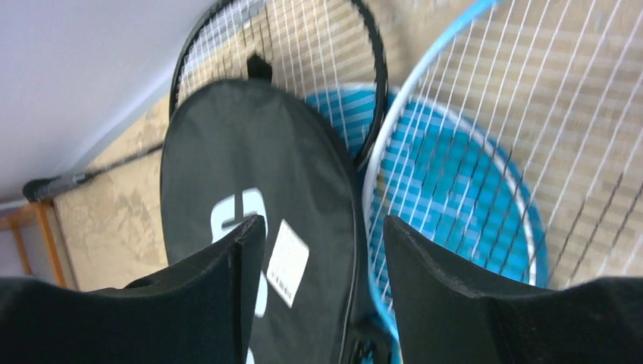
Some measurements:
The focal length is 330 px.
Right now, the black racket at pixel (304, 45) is six inches from the gripper tips.
